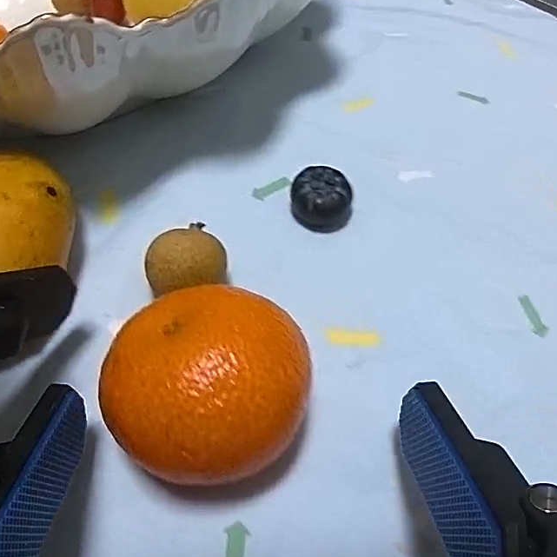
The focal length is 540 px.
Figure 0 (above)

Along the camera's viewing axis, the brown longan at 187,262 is 14.4 cm out.
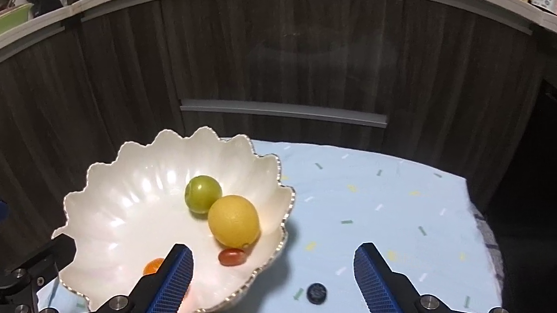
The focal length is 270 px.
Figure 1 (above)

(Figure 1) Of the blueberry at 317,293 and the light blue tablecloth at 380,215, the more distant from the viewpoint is the light blue tablecloth.
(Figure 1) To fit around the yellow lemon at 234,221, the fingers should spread 5.4 cm.
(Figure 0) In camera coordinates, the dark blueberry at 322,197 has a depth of 17.0 cm.
